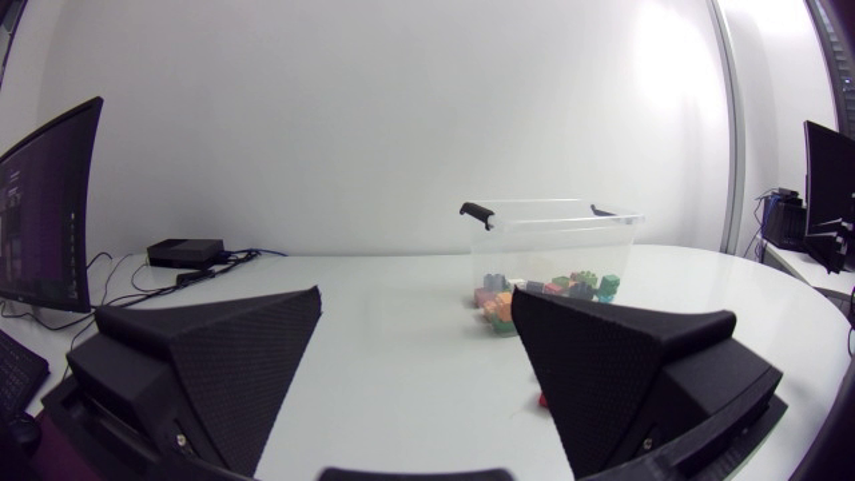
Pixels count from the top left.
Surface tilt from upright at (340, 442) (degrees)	90
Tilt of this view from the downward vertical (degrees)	75
